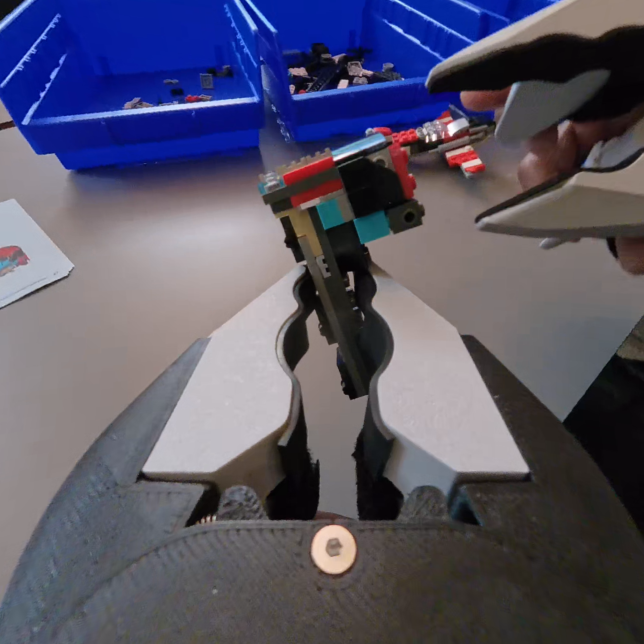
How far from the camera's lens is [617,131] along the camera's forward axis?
0.151 m

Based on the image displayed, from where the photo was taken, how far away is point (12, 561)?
0.167 metres

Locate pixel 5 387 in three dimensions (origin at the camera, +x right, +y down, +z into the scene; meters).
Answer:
(-0.180, 0.036, 0.218)

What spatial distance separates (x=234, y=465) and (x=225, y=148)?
371 mm

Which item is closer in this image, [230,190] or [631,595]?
[631,595]

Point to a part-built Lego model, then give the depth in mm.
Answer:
[340,193], 107 mm

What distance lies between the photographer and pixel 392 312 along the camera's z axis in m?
0.103

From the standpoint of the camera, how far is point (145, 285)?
0.866 ft

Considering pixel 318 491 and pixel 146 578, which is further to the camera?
pixel 318 491

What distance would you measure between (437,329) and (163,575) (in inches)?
2.97

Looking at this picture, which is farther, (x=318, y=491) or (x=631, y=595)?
(x=318, y=491)

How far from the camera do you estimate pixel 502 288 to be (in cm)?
25.5

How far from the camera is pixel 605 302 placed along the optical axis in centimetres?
24.5

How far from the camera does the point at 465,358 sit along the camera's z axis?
0.285 ft

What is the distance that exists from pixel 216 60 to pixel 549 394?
599 millimetres

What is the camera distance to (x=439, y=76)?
0.110 meters

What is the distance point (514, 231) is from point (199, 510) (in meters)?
0.106

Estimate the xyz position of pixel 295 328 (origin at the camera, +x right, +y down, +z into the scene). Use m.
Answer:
(-0.007, 0.001, 0.103)
